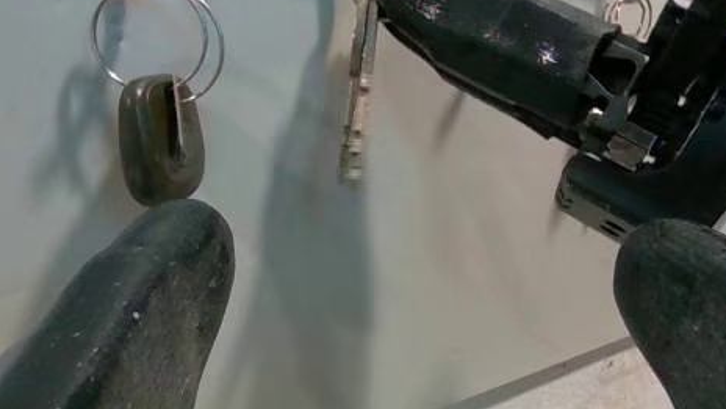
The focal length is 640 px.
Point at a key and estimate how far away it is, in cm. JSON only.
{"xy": [160, 132], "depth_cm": 16.0}
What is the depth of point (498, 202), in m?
0.24
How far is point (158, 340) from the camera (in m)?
0.07
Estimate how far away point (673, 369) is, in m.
0.09
